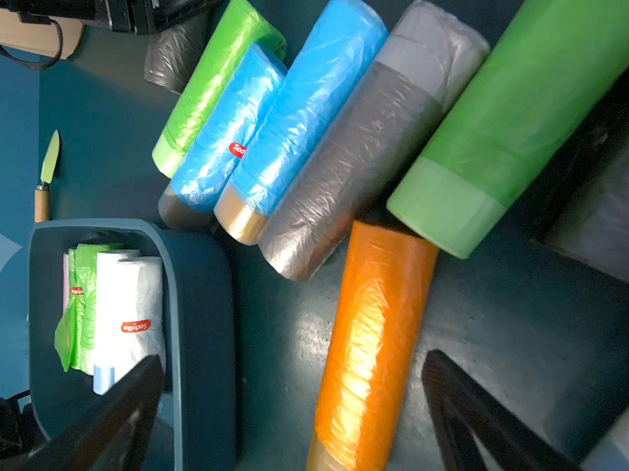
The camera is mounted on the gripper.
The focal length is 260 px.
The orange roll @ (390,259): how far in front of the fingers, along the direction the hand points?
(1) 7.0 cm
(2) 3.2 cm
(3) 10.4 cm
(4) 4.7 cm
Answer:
4
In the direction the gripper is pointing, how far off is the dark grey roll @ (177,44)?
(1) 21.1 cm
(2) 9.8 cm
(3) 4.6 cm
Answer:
1
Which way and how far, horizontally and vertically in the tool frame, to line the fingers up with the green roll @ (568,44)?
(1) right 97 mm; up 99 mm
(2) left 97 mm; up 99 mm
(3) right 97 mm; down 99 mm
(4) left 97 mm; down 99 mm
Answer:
1
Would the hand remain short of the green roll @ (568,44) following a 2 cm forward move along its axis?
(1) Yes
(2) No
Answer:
1
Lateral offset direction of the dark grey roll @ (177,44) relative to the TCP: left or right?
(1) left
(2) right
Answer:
1
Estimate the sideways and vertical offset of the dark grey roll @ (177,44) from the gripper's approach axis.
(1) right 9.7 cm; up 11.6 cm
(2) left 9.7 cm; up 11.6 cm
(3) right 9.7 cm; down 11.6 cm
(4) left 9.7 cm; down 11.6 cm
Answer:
2
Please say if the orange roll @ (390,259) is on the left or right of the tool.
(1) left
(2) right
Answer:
2
